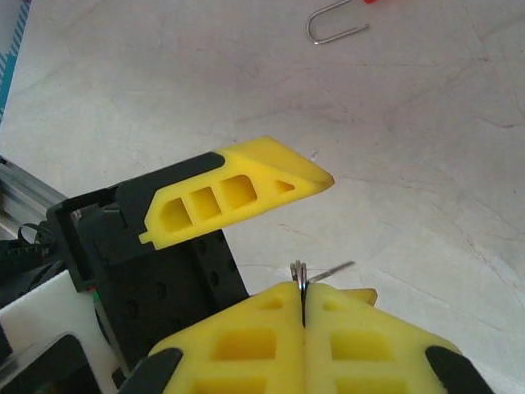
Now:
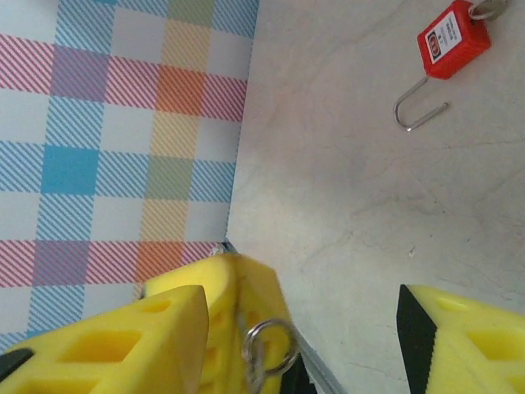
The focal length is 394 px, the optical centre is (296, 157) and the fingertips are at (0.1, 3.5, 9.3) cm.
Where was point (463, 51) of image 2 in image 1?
out of view
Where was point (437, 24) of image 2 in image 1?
out of view
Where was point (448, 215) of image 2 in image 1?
[358, 123]
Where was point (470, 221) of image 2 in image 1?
[380, 128]
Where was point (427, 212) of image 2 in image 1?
[335, 120]
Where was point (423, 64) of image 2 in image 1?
out of view
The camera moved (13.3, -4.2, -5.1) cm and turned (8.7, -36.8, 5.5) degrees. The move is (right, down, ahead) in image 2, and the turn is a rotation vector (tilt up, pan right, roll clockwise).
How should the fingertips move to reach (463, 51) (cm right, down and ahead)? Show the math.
Same point in image 1: out of view, so can't triangulate
Depth by eye ~ 27.5 cm
Right of the camera = (x - centre x) * depth / focal length = (463 - 296) * 27.5 / 394 = 11.7 cm
Down from the camera = (y - centre y) * depth / focal length = (51 - 157) * 27.5 / 394 = -7.4 cm
From the fingertips = (right, down, depth) - fingertips = (11.7, -7.4, 27.5) - (0.1, 3.5, 9.3) = (11.6, -10.9, 18.2) cm
Between the fingers? no
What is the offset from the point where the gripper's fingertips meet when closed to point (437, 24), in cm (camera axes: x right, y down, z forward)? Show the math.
Same point in image 1: out of view, so can't triangulate
Depth by eye ~ 29.4 cm
Right of the camera = (x - centre x) * depth / focal length = (437 - 296) * 29.4 / 394 = 10.5 cm
Down from the camera = (y - centre y) * depth / focal length = (24 - 157) * 29.4 / 394 = -9.9 cm
From the fingertips = (right, down, depth) - fingertips = (10.5, -9.9, 29.4) - (0.1, 3.5, 9.3) = (10.4, -13.4, 20.1) cm
Between the fingers? no
